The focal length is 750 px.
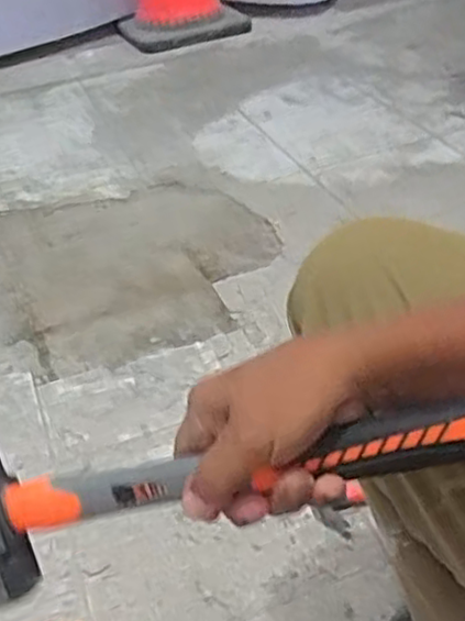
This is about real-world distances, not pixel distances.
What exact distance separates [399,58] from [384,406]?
1.92 meters

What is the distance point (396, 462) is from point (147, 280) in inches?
36.87

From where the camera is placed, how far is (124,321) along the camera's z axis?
1.18 m

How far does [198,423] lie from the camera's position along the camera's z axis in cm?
40.7

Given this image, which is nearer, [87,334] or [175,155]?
[87,334]

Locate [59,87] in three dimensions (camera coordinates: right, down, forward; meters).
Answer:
(-0.467, -0.606, 2.150)

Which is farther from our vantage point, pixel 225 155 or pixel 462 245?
pixel 225 155

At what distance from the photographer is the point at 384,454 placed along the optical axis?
386 millimetres

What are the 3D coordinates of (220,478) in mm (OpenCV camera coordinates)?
(-6, 88, 390)

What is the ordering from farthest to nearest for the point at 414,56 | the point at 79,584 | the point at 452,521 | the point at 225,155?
the point at 414,56
the point at 225,155
the point at 79,584
the point at 452,521

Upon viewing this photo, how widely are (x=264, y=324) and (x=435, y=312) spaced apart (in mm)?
733

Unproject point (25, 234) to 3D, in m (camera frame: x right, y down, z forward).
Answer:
(-0.387, -0.140, 1.469)

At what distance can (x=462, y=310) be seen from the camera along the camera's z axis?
39.3 cm

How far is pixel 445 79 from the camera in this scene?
1.87 metres

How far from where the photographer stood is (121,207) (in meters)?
1.53

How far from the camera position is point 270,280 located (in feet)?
4.03

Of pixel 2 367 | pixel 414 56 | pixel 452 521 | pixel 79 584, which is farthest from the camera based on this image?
pixel 414 56

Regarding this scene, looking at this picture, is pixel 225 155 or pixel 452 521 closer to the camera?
pixel 452 521

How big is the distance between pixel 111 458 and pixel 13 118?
1.25 m

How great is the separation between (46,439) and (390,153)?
3.129 ft

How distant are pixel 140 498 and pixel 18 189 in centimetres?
131.0

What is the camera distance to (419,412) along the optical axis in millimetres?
389

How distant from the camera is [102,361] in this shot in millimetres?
1094
